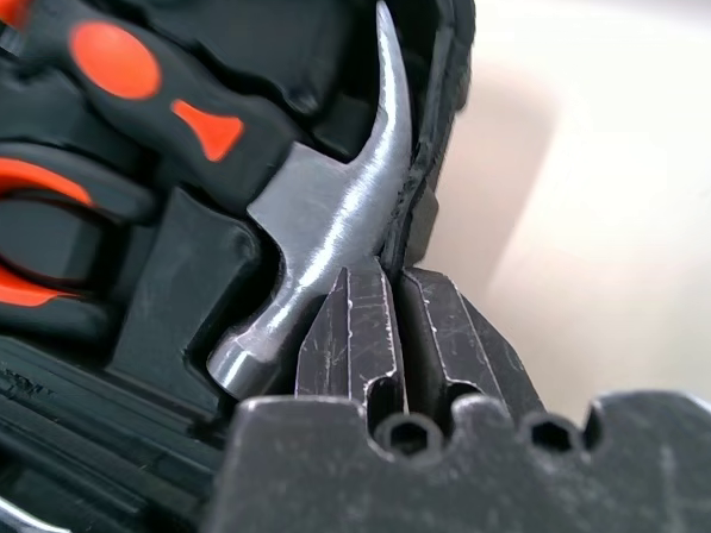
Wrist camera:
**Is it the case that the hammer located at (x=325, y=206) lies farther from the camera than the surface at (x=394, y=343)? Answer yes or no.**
Yes

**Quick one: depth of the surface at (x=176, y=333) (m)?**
0.102 m

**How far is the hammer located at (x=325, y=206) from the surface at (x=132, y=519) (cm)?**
7.1 cm

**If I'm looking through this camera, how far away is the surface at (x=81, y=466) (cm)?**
9.5 cm

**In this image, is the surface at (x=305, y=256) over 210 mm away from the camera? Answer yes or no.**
No

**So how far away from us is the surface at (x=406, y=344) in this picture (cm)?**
7.2 cm

